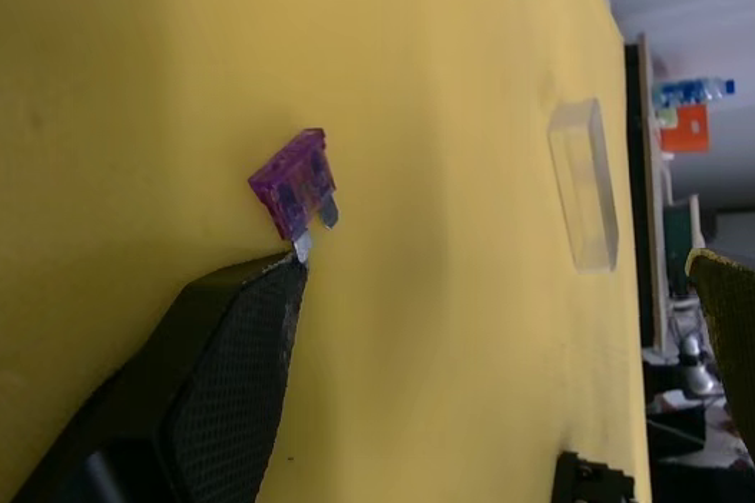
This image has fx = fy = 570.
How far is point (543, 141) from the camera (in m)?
0.277
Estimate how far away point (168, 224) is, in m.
0.077
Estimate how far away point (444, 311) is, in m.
0.151
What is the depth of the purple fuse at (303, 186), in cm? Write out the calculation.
True size: about 1.7 cm
Opposite edges: (280, 149), (329, 228)
Size in the image = sqrt((329 - 280)^2 + (228 - 149)^2) = 93 px
Distance = focal length * true size / size in the image = 570 * 1.7 / 93 = 10.4 cm
